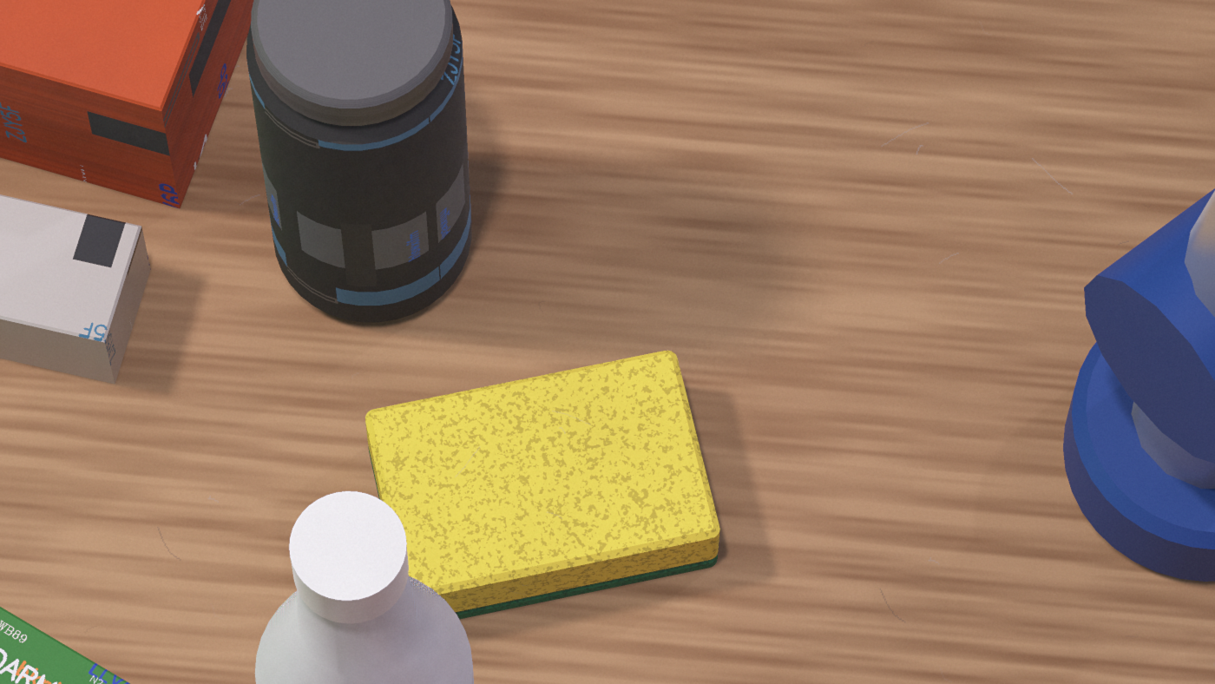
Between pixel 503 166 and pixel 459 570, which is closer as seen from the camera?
pixel 459 570

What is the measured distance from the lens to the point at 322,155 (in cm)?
130.1

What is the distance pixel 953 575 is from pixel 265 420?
222 mm

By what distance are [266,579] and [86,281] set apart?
0.357ft

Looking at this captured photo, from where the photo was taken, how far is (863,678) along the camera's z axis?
1.365 m

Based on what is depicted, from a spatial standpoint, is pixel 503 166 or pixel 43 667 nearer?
pixel 43 667

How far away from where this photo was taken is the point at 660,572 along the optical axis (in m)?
1.373

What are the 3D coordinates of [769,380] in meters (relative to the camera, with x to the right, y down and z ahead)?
(0.051, 0.012, 1.405)

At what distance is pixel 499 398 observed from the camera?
1372 mm

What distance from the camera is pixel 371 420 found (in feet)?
4.491

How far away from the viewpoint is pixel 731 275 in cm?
142.0

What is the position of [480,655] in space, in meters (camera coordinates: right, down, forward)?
(-0.039, 0.097, 1.367)

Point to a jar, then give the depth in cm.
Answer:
(363, 150), 129.5 cm

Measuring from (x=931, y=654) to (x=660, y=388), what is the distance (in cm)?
11.8

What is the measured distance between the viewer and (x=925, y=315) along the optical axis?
1.415 meters

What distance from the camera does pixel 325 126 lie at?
1290 mm

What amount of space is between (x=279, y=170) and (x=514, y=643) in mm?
165
